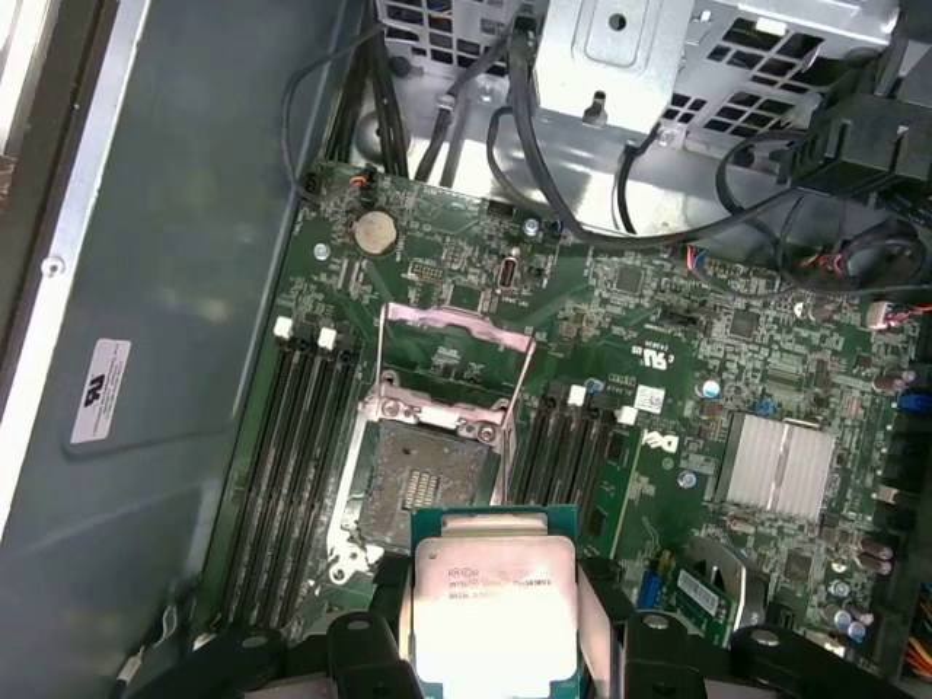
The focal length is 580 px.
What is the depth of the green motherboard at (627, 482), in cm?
27.5
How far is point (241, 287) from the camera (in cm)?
24.1
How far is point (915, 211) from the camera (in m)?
0.21
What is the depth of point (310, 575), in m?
0.27
